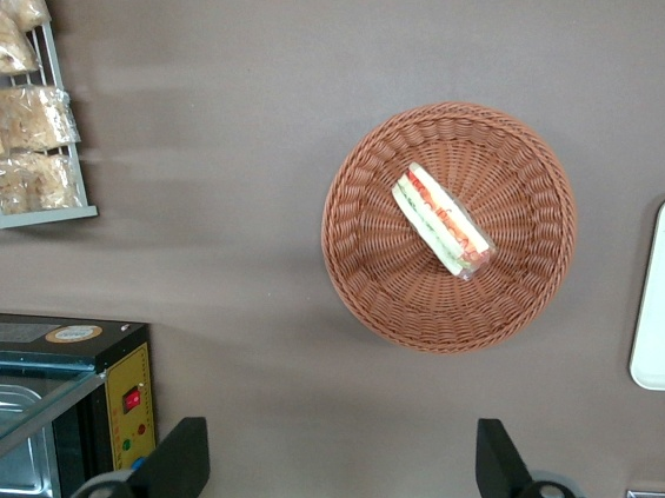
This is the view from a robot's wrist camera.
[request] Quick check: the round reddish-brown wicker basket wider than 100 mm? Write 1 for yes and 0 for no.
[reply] 1
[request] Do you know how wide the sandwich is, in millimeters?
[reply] 50
